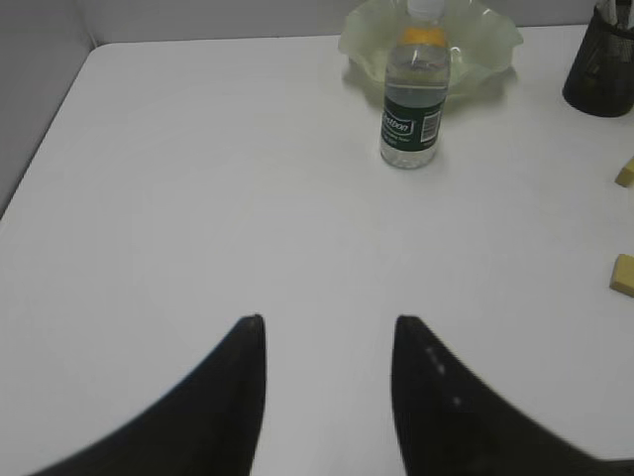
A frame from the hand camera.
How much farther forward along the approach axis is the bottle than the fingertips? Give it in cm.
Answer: around 35.6 centimeters
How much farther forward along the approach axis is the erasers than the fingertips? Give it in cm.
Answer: around 25.8 centimeters
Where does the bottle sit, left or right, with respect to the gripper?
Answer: right
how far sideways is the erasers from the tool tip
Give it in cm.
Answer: 24.5 centimeters to the right
